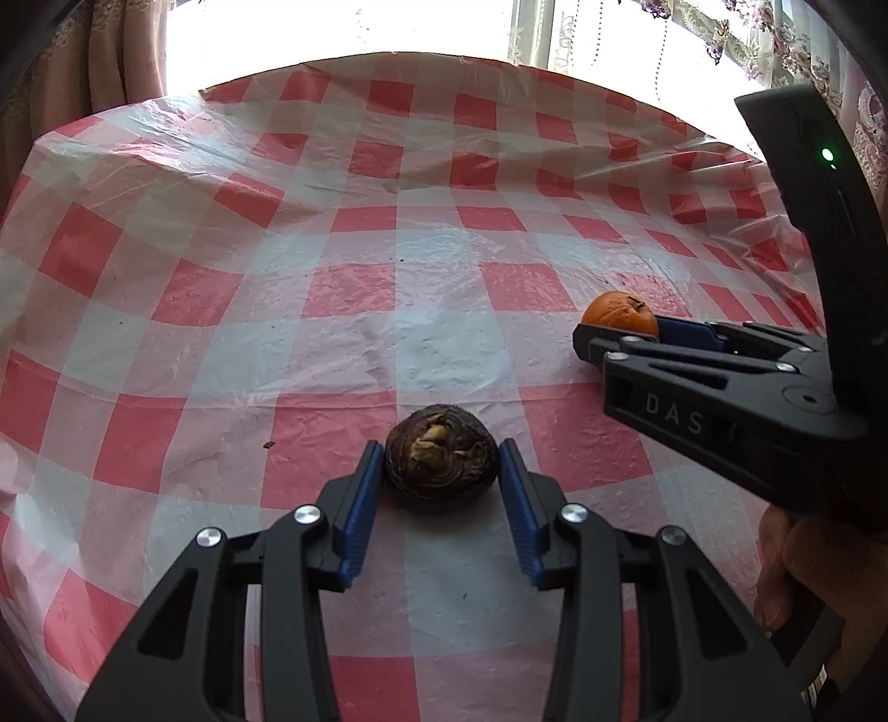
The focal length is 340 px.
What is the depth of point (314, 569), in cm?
6.1
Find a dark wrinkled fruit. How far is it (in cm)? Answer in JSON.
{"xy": [442, 457], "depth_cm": 10.9}
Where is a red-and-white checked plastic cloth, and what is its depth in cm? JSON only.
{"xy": [291, 259], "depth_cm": 22.9}
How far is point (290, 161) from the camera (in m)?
0.290
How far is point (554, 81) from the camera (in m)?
0.345
